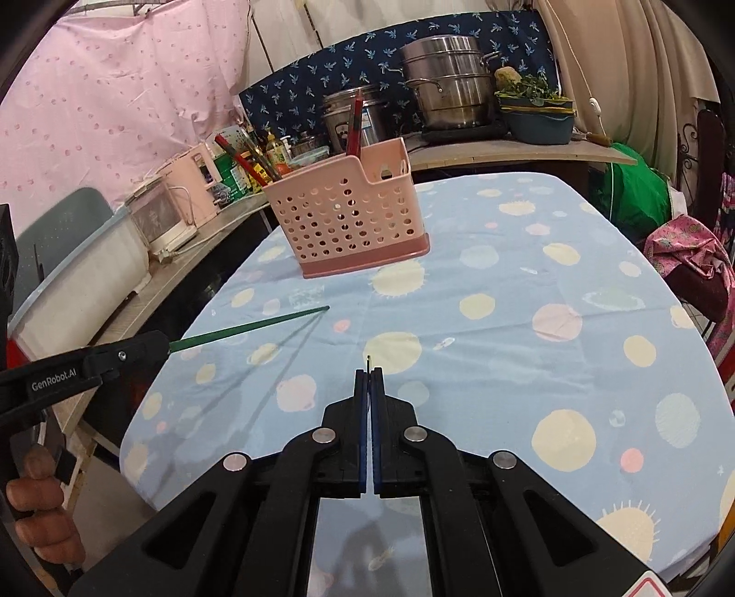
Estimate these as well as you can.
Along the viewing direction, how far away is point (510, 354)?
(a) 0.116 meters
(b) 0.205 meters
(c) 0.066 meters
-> b
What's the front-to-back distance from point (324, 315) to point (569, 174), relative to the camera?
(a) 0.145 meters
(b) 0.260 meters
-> b
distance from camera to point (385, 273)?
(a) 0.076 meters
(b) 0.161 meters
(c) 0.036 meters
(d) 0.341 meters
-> d
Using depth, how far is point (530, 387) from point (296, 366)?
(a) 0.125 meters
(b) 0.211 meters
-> b
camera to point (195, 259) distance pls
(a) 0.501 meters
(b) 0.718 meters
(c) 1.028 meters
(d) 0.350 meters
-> a
